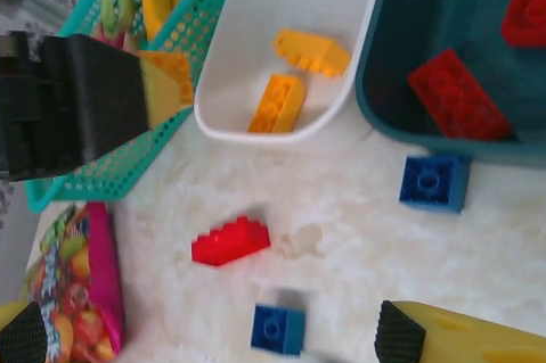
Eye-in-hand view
- the blue brick at [278, 328] gripper-relative location: right: 0.049 meters, down: 0.177 meters and forward: 0.164 meters
- the red brick at [230, 241] forward distance from tips along the gripper's axis: 0.231 meters
- the red brick at [230, 241] left/right of gripper: right
